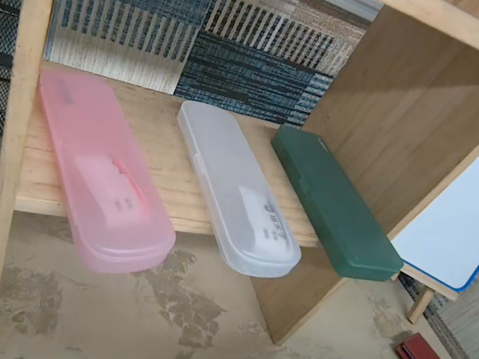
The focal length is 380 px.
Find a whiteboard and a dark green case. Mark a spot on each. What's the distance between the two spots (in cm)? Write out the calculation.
Whiteboard: at (446, 243), depth ≈ 64.4 cm
Dark green case: at (358, 248), depth ≈ 36.5 cm
Difference across the image ≈ 28.1 cm
Depth difference = 64.4 − 36.5 = 27.9 cm
Distance = √(difference across the image² + depth difference²) = √(28.1² + 27.9²) = 39.6 cm
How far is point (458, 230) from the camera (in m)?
0.64
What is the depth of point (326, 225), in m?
0.38
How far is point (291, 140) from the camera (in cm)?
47.3
